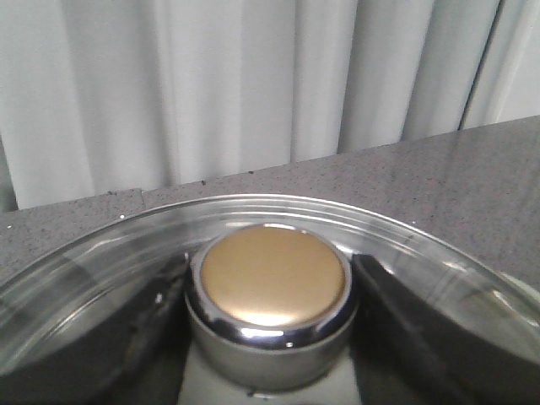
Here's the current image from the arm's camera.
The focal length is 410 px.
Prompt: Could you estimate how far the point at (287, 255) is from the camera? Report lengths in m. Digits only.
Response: 0.107

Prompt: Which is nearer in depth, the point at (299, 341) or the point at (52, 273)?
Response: point at (299, 341)

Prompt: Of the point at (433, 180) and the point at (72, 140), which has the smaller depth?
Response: point at (72, 140)

